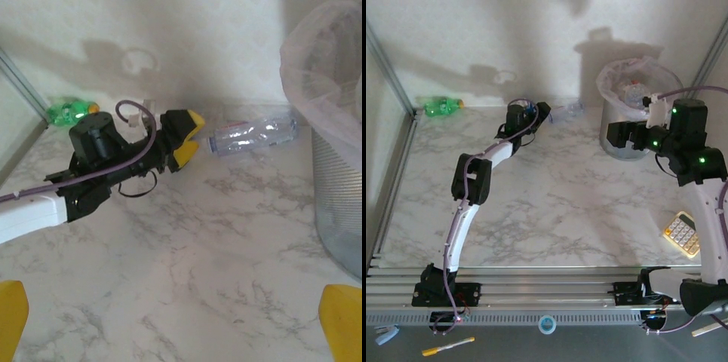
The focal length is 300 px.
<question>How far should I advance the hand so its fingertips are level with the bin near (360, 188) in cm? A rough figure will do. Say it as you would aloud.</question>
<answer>Seventeen centimetres</answer>
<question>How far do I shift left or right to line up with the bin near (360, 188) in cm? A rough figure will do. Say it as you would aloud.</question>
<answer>Seventeen centimetres right</answer>
